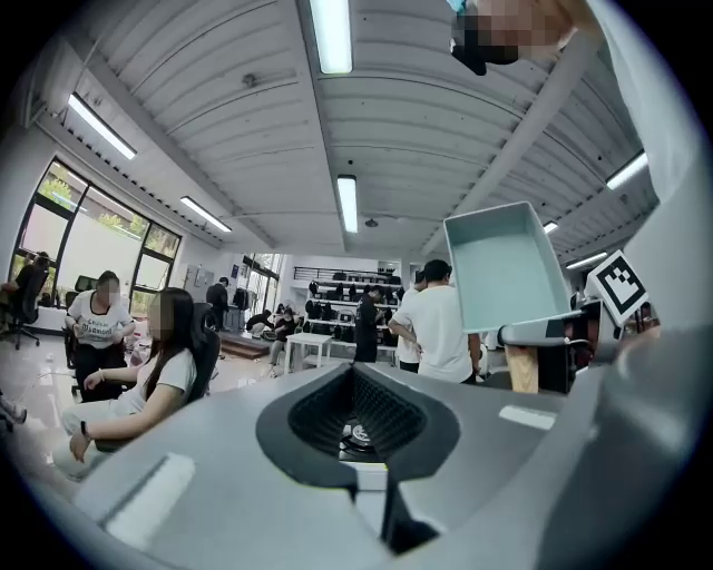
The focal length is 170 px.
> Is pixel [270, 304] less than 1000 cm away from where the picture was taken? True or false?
true
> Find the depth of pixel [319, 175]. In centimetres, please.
196.5 cm
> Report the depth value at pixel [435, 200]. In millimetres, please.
2296 mm
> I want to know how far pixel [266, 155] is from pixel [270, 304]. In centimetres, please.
368.6 cm
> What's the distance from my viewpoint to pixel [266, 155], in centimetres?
159.7 cm
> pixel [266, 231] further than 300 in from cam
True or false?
false
